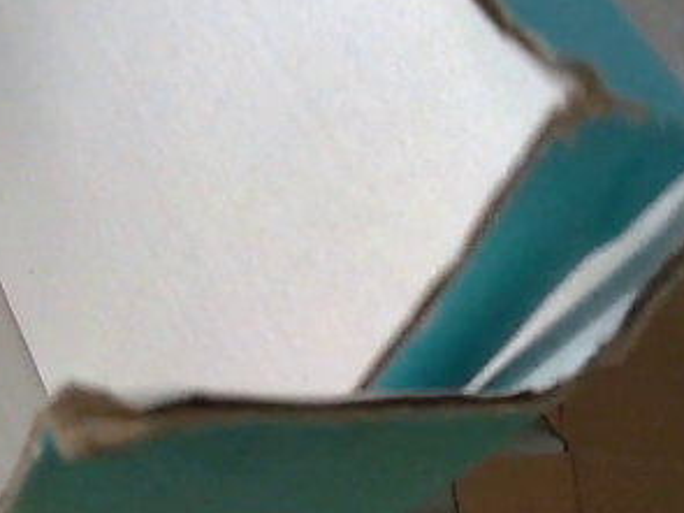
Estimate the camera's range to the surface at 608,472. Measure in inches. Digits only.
7.5
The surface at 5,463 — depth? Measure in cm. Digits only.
16.6
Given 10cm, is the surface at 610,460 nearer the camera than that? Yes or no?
no
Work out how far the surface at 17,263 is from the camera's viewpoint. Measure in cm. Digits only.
17.4
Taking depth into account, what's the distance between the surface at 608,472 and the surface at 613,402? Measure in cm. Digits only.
1.7
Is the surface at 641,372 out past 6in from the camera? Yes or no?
yes
